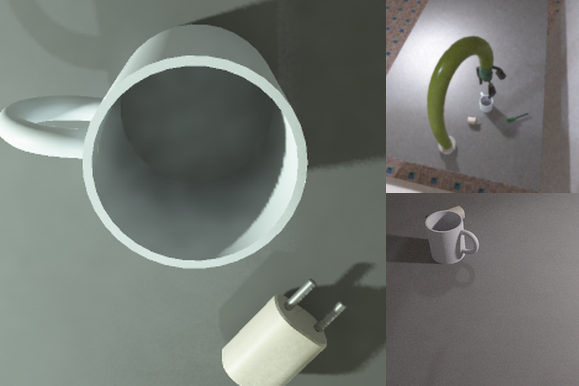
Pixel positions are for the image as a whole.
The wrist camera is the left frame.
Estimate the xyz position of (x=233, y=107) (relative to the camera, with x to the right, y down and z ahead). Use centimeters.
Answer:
(1.7, -3.6, 26.5)

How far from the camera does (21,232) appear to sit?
0.961 feet

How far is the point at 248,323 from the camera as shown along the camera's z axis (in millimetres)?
300

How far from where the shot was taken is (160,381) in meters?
0.324

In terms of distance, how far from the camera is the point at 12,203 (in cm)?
28.8

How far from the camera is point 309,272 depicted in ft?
0.981

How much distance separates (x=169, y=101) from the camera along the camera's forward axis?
0.265 meters

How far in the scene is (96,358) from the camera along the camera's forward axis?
319 mm

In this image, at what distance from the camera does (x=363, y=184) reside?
282 mm

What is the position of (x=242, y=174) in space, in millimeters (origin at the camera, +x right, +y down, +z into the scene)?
(21, -8, 267)
